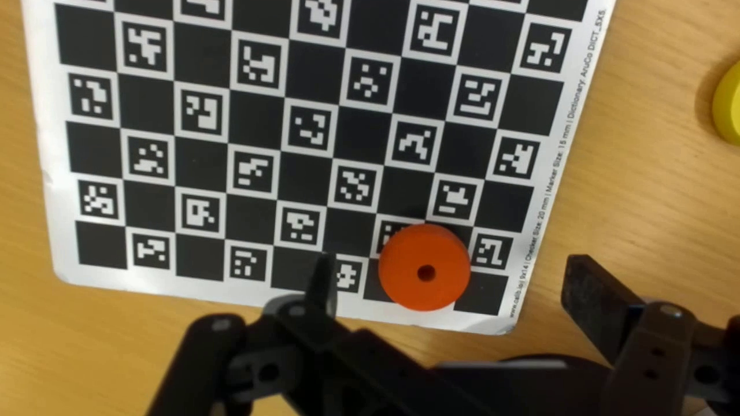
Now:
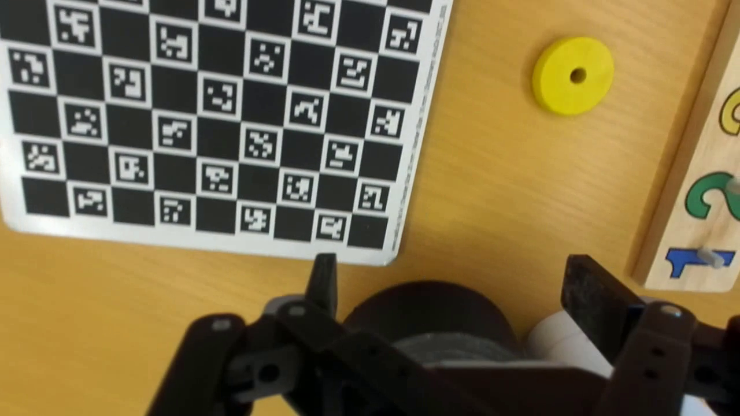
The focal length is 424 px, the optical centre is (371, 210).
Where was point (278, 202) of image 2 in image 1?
[372, 255]
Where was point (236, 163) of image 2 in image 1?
[323, 207]
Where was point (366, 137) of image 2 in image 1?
[488, 177]
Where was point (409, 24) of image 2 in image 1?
[554, 35]
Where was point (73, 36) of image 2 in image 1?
[142, 58]
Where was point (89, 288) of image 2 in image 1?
[144, 345]
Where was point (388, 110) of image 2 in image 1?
[519, 143]
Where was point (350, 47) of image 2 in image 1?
[474, 65]
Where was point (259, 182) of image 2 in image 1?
[350, 231]
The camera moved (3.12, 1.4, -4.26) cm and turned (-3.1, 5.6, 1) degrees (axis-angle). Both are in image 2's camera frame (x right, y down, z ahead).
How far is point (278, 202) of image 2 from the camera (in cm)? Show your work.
Match in image 1: (372, 255)
Lens distortion: small
Corrected for the turn = (372, 255) rotated by (3.1, -5.6, -1) degrees = (331, 232)
Parallax in x = 331 − 278 = 53 px
Pixels from centre = 331 − 371 = -40 px
Depth = (focal length × move right − pixels from centre × move ahead) ÷ parallax = (424 × 3.12 − (-40) × (-4.26)) ÷ 53 = (1322.88 − 170.4) ÷ 53 = 1152.48 ÷ 53 = 21.7 cm
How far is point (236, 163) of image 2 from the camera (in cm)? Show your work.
Match in image 1: (323, 207)
Lens distortion: small
Corrected for the turn = (323, 207) rotated by (3.1, -5.6, -1) degrees = (280, 185)
Parallax in x = 280 − 236 = 44 px
Pixels from centre = 280 − 371 = -91 px
Depth = (focal length × move right − pixels from centre × move ahead) ÷ parallax = (424 × 3.12 − (-91) × (-4.26)) ÷ 44 = (1322.88 − 387.66) ÷ 44 = 935.22 ÷ 44 = 21.3 cm
